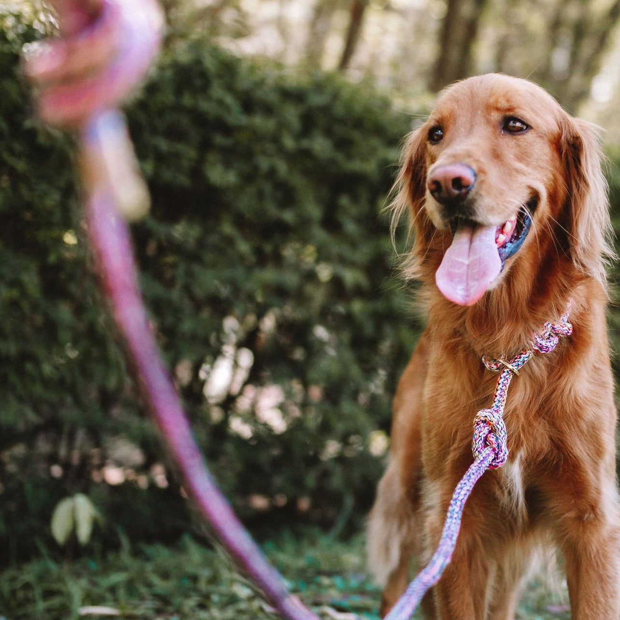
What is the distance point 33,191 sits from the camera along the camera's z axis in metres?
3.59

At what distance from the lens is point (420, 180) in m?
2.78

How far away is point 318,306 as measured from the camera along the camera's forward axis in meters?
4.50

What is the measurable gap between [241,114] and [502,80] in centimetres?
208

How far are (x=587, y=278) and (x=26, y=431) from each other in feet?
10.6

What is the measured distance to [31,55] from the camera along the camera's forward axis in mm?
2992

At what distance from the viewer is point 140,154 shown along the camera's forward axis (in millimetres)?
3912

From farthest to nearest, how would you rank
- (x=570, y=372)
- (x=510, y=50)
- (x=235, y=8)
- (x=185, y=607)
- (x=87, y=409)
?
(x=510, y=50) > (x=235, y=8) > (x=87, y=409) > (x=185, y=607) > (x=570, y=372)

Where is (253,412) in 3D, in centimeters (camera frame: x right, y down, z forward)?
(-39, 71, 445)

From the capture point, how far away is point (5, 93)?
3.43m

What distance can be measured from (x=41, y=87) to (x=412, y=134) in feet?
7.79

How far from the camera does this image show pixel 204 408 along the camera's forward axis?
434 cm

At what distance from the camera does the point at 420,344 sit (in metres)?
2.94

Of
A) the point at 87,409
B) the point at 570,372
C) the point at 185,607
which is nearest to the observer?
the point at 570,372

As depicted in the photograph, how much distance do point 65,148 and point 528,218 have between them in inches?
103

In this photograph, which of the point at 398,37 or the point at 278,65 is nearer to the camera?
the point at 278,65

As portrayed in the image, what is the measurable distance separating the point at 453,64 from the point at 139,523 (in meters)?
8.52

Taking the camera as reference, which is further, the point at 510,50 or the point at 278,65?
the point at 510,50

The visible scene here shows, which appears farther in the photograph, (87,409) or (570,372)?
(87,409)

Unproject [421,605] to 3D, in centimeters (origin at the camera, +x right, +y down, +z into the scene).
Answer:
(49, 130, 283)

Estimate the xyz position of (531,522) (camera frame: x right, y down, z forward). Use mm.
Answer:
(791, 760, 2289)

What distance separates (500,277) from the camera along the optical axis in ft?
6.86

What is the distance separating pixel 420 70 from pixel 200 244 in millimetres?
11924
